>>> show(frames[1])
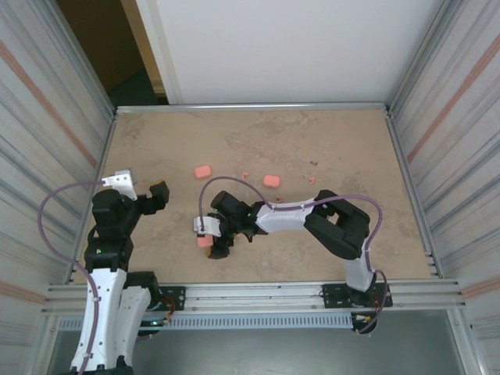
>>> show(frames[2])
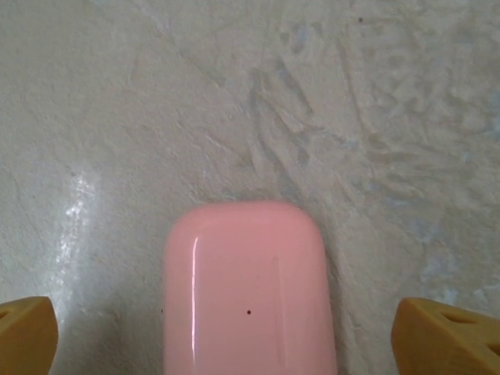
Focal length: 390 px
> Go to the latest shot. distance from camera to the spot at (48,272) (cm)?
11.7 cm
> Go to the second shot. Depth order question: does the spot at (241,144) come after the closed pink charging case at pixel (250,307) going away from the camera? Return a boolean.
true
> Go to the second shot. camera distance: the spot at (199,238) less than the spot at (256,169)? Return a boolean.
true
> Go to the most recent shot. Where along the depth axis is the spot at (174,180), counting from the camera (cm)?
12.7 cm
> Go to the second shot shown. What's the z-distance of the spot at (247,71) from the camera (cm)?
14.0 cm
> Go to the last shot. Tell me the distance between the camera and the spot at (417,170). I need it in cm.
13.4 cm
